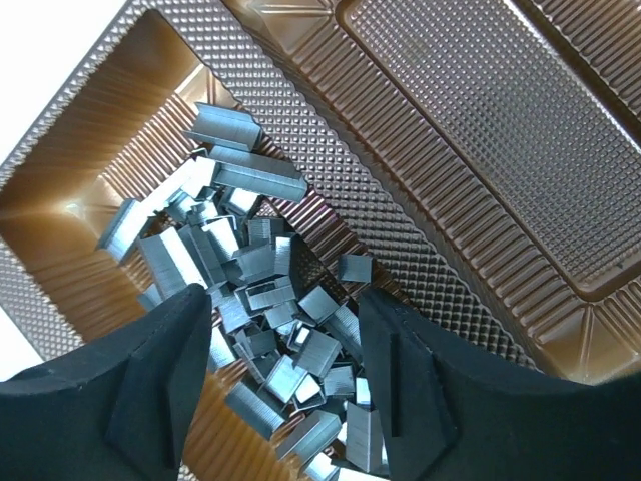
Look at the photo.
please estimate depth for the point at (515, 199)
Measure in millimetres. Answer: About 159 millimetres
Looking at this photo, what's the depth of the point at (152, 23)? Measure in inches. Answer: About 5.4 inches
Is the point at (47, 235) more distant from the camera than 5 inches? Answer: Yes
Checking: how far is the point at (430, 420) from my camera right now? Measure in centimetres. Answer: About 8.1 centimetres
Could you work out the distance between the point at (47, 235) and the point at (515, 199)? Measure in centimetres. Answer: About 17.5 centimetres
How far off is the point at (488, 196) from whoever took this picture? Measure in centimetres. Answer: About 16.1 centimetres
